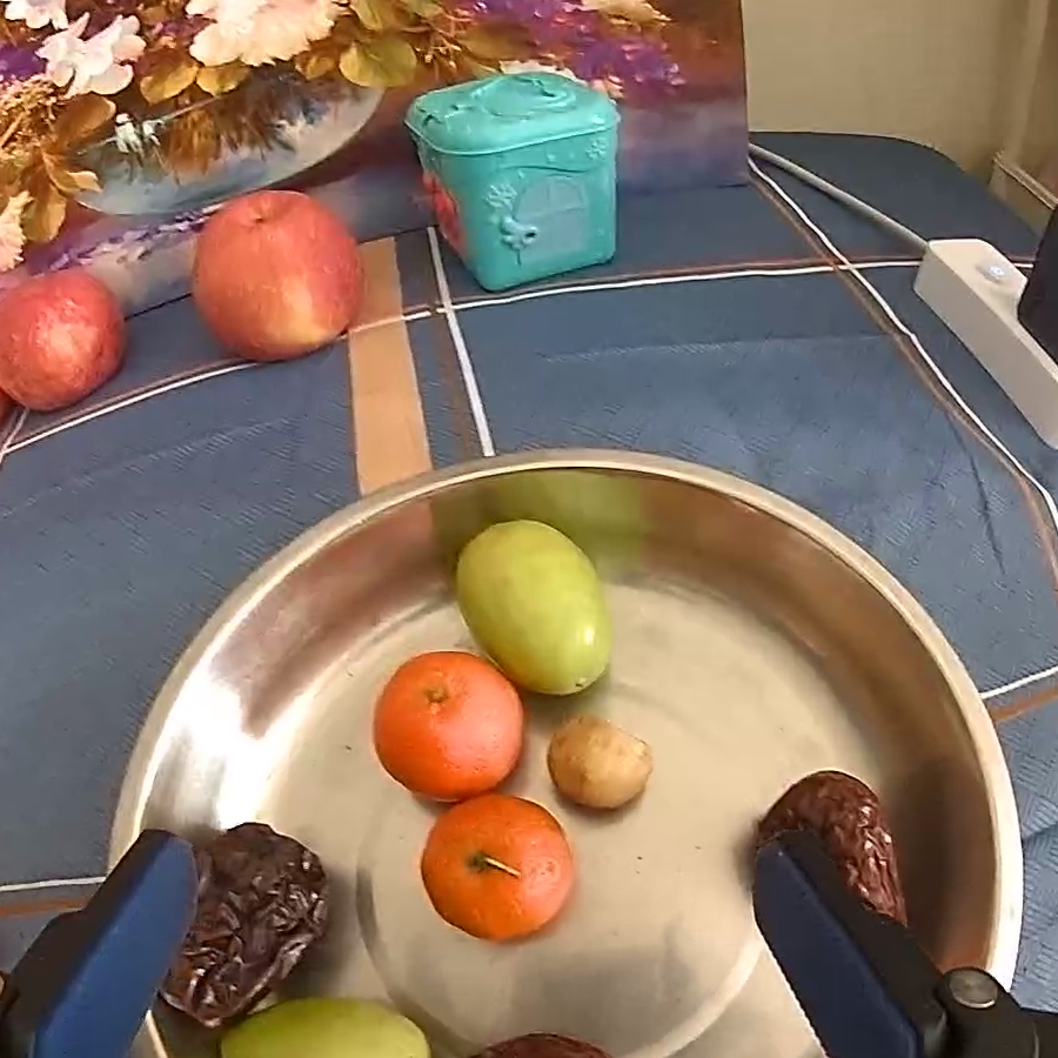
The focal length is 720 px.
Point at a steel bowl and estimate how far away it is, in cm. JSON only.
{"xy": [769, 655], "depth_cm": 19.7}
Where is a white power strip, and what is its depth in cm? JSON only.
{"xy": [965, 279], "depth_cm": 23.8}
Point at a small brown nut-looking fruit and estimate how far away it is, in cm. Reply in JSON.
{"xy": [600, 767], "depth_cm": 17.5}
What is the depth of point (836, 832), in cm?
14.8
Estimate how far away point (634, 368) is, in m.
0.258
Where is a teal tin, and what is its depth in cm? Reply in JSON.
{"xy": [515, 152], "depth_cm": 23.8}
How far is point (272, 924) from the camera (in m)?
0.162
